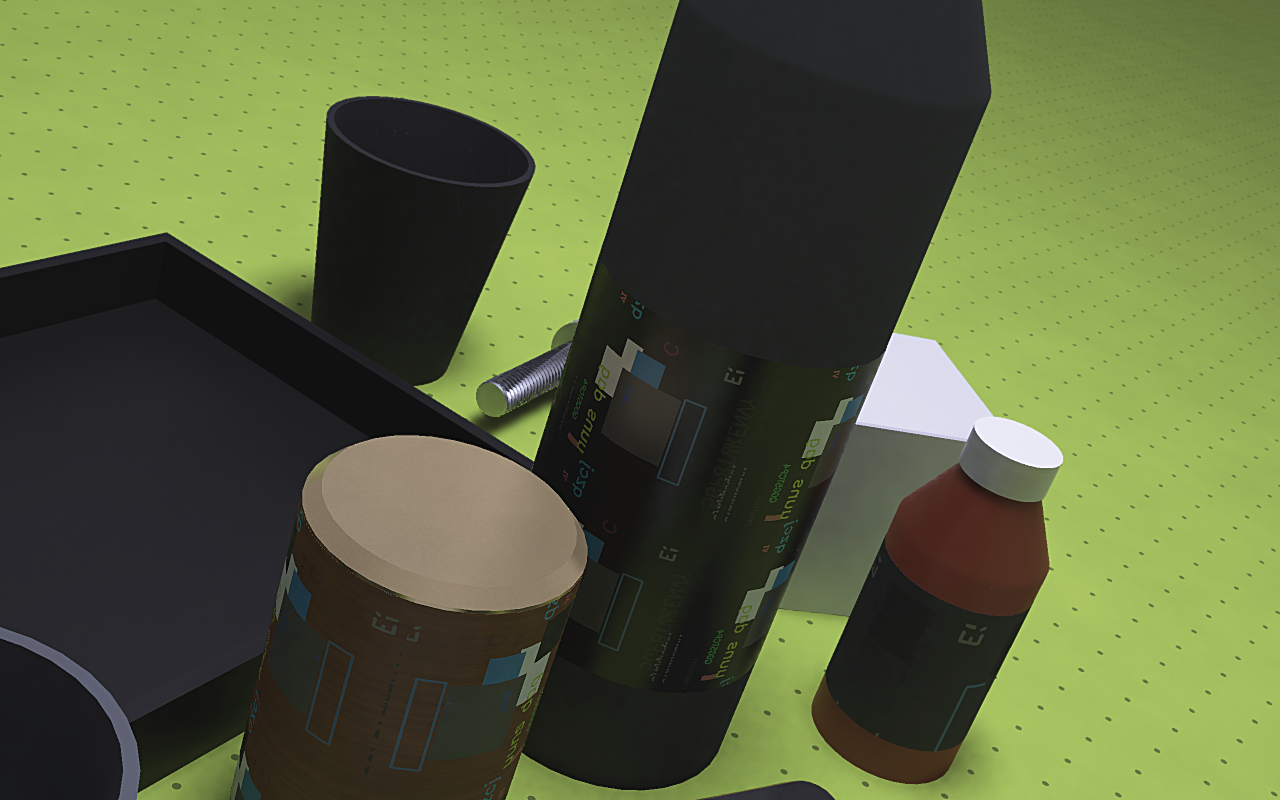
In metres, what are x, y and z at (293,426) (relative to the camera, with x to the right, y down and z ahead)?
(-0.134, 0.010, 0.621)

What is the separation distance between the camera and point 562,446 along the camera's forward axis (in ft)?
1.541

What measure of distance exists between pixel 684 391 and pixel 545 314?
1.164ft

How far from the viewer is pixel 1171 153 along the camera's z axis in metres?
1.493

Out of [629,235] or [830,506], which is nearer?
[629,235]

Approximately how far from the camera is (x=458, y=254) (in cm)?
64.6

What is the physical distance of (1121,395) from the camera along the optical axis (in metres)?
0.919

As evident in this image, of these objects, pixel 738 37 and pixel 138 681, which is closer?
pixel 738 37

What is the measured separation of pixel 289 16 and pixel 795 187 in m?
0.743

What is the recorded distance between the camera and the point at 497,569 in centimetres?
38.8

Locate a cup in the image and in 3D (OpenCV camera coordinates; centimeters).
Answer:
(410, 227), at (-9.0, -6.8, 63.2)

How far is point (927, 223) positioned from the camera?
0.430 m

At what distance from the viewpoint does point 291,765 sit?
0.407 metres

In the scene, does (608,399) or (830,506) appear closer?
(608,399)

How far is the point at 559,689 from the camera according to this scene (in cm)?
48.7

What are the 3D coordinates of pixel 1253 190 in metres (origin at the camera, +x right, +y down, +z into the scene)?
(0.560, -0.191, 1.462)

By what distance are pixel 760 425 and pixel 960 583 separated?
11.0cm

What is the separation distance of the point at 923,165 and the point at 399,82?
662 mm
